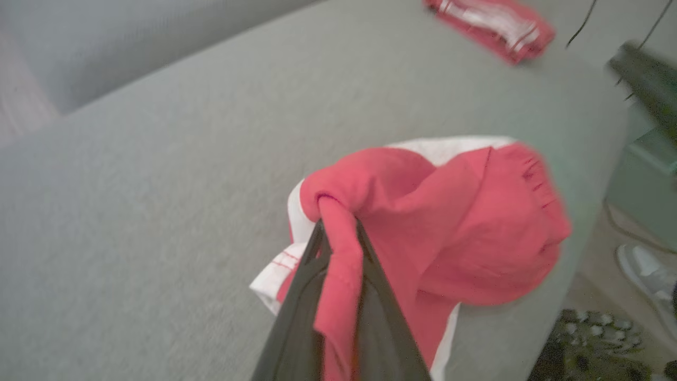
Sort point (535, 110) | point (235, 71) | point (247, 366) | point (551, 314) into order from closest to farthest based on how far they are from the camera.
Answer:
point (247, 366), point (551, 314), point (235, 71), point (535, 110)

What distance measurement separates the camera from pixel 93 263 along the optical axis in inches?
6.99

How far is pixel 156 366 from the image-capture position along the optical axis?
156 mm

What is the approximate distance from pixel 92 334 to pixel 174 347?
0.181ft

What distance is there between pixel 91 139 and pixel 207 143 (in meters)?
0.109

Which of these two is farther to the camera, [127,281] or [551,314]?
[551,314]

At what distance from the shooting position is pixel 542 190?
198mm

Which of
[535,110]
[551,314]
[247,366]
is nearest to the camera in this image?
[247,366]

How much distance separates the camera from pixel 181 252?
18.6 cm

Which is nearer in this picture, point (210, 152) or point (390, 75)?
point (210, 152)

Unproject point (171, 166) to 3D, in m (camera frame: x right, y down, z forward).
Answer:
(-0.143, -0.030, 0.218)

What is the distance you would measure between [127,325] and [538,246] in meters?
0.273

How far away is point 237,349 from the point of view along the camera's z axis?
0.165 meters

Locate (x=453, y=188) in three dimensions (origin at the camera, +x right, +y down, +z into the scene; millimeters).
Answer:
(67, -8, 149)

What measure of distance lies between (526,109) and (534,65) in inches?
4.36

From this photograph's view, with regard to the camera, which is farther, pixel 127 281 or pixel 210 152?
pixel 210 152

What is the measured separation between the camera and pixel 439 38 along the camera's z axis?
0.355 m

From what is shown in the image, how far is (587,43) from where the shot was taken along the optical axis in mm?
752

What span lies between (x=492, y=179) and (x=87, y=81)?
564mm

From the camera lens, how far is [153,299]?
0.562 feet

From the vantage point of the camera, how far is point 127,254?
182 mm

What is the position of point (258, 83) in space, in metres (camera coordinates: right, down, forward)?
(-0.085, -0.126, 0.274)

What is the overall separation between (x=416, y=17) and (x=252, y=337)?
0.456 meters
